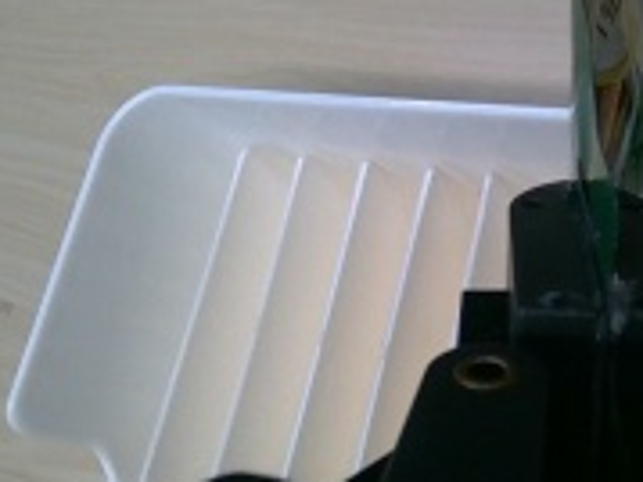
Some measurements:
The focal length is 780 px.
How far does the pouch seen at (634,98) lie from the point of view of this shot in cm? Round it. 11cm
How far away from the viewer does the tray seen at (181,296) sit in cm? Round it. 31cm
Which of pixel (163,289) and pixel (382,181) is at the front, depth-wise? Pixel (382,181)
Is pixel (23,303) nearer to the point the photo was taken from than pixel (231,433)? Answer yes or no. No
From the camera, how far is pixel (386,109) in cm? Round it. 23cm
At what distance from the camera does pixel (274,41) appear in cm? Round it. 40cm
